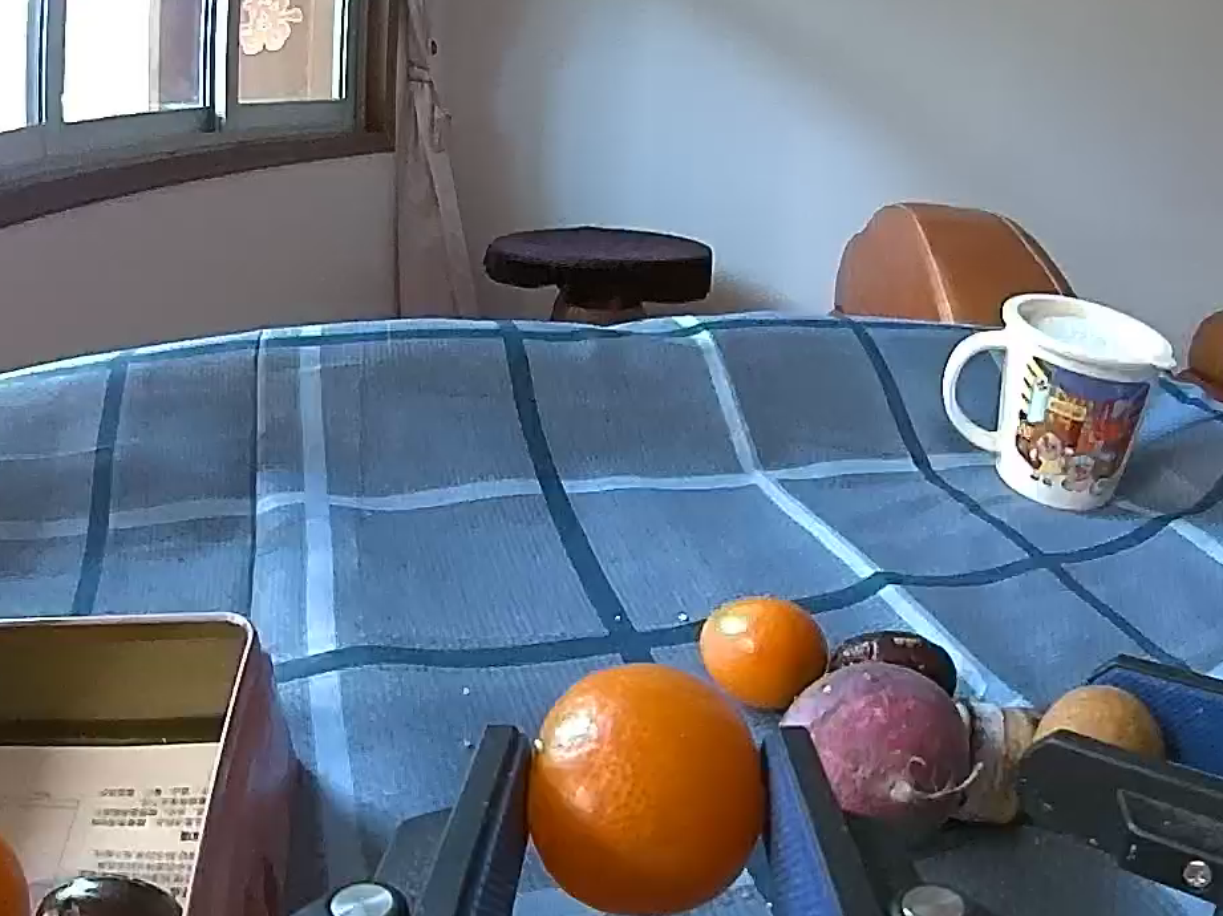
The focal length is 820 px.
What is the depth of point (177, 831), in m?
0.18
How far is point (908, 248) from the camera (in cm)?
141.1
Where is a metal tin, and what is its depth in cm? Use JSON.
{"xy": [28, 680], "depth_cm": 19.3}
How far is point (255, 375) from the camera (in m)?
0.36
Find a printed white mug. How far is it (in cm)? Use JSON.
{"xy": [1082, 363], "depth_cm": 35.5}
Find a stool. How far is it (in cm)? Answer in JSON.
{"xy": [603, 272], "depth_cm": 201.5}
